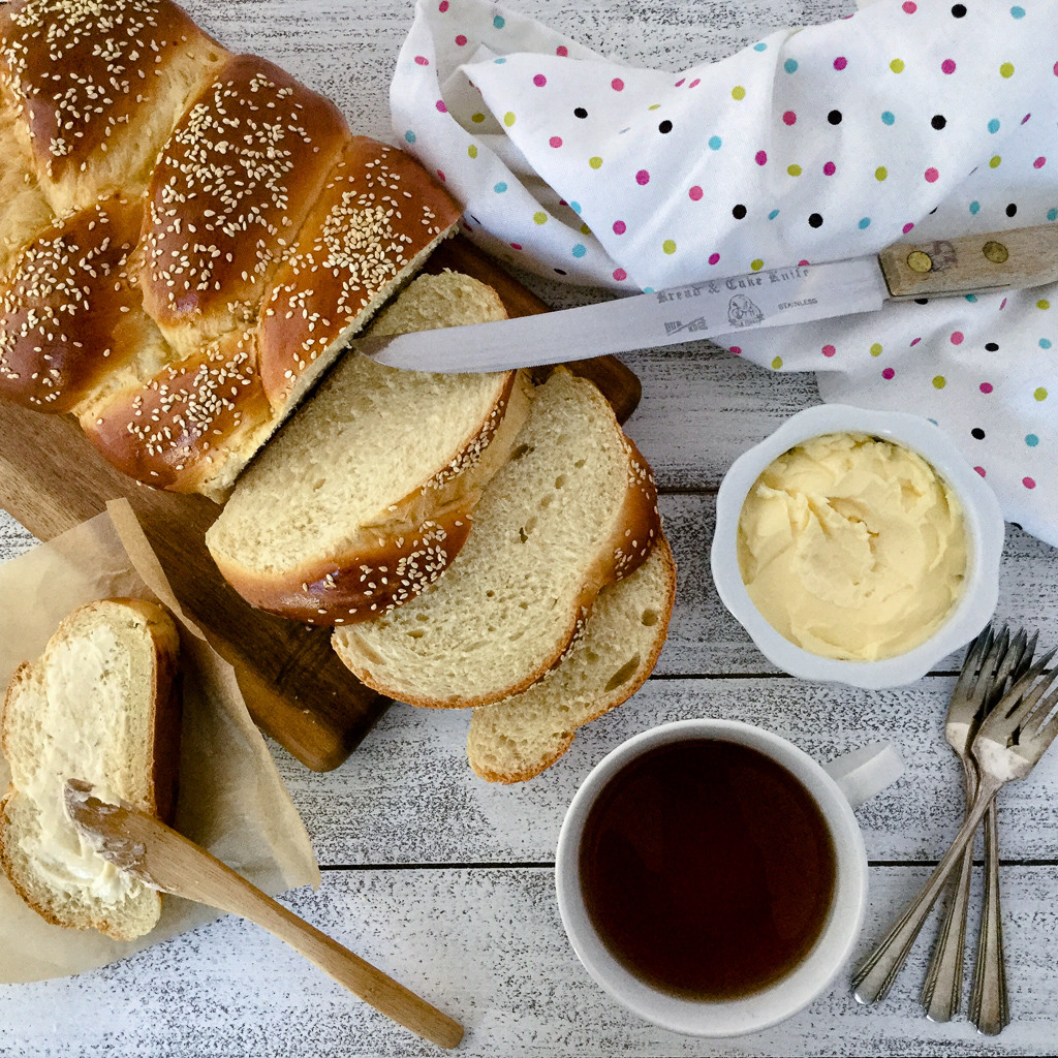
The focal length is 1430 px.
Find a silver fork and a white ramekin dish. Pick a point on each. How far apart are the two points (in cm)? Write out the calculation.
Silver fork: at (959, 736), depth ≈ 52.7 cm
White ramekin dish: at (974, 527), depth ≈ 49.1 cm
Offset across the image ≈ 7.7 cm
Depth offset = 52.7 − 49.1 = 3.6 cm
Straight-line distance = √(offset across the image² + depth offset²) = √(7.7² + 3.6²) = 8.5 cm
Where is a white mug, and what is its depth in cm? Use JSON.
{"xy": [835, 929], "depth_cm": 47.8}
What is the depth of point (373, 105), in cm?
54.2
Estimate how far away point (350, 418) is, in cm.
50.9
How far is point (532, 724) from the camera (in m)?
0.52
